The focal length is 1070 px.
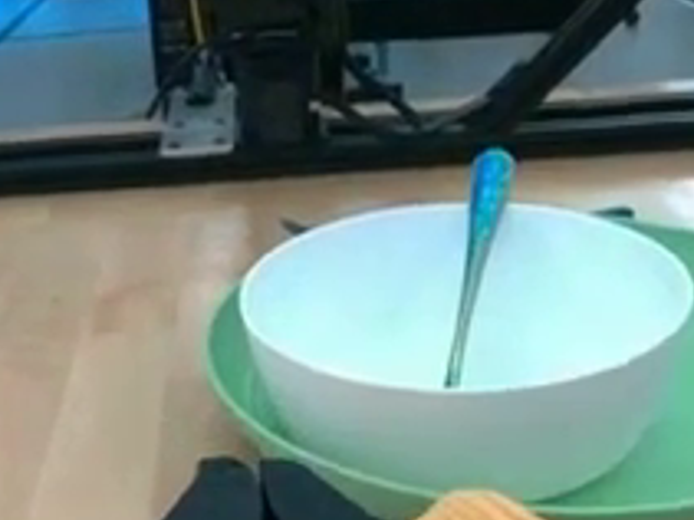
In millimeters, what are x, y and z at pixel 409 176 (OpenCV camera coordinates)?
(39, -55, 741)

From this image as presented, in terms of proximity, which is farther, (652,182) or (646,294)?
(652,182)

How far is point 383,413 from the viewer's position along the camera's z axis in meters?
0.335

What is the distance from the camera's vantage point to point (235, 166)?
745 millimetres

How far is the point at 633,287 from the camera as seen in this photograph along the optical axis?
418 millimetres

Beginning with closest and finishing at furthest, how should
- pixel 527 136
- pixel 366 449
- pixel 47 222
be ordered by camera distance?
1. pixel 366 449
2. pixel 47 222
3. pixel 527 136

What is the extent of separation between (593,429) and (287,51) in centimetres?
42.3

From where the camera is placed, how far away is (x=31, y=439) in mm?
428

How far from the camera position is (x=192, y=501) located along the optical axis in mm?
93

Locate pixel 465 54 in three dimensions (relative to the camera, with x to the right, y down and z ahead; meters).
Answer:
(0.117, -0.211, 1.158)

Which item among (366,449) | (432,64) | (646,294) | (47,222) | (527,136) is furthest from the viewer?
(432,64)

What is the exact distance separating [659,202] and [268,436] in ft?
1.279

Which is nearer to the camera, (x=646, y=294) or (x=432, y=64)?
(x=646, y=294)

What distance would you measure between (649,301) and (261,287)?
141mm

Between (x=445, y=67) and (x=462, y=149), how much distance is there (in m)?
0.415

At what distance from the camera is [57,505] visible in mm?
385

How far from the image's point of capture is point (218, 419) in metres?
0.442

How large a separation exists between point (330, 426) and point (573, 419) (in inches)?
2.95

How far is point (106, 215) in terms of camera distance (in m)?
0.682

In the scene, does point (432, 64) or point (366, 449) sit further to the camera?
point (432, 64)

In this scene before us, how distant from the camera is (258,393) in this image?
41.4 centimetres

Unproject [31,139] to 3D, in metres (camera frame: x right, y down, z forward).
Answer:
(-0.239, -0.091, 0.786)

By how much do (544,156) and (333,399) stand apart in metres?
0.460
